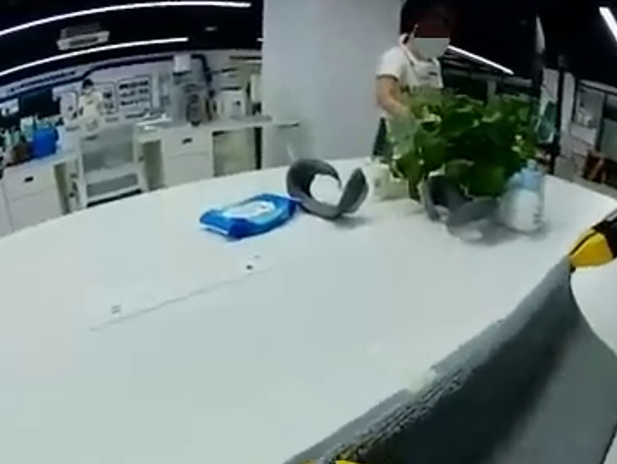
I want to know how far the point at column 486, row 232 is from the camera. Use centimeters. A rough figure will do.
69
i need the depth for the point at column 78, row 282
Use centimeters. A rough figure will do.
49
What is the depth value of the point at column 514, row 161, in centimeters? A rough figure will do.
67
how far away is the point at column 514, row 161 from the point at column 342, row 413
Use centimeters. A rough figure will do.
64
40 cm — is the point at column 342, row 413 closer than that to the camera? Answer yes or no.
Yes.
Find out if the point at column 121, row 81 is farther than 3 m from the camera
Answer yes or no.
Yes.
